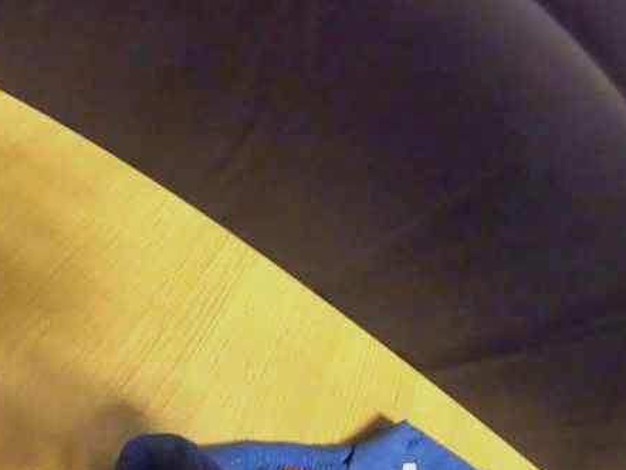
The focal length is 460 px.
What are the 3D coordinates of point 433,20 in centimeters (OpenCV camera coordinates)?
(7.3, -13.1, 21.4)

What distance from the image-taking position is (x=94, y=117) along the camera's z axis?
1.078 ft

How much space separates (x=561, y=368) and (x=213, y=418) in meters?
0.308

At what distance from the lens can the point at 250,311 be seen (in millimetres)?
356

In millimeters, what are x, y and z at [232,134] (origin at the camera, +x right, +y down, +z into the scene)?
(-52, -80, 304)

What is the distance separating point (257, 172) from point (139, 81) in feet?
0.368

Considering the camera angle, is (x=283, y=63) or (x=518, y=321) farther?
(x=518, y=321)

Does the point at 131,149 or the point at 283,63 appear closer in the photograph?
the point at 283,63

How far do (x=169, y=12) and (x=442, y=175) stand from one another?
201mm

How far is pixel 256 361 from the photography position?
33.2cm

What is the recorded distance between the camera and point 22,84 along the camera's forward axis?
1.032 feet

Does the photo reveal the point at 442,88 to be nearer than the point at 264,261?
Yes

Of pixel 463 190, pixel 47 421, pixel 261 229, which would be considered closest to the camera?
pixel 47 421

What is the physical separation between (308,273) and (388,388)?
0.140 meters

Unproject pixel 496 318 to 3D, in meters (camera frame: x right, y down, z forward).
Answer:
(0.152, 0.068, 0.343)

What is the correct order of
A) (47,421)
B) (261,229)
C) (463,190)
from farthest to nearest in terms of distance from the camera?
(261,229)
(463,190)
(47,421)

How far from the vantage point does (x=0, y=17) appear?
0.261 meters

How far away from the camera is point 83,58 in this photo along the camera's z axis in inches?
11.13

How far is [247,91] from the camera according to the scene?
27.6 centimetres

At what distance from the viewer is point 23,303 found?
0.842 ft

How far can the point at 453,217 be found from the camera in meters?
0.298

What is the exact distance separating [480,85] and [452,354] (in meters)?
0.263

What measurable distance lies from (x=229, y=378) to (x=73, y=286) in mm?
138
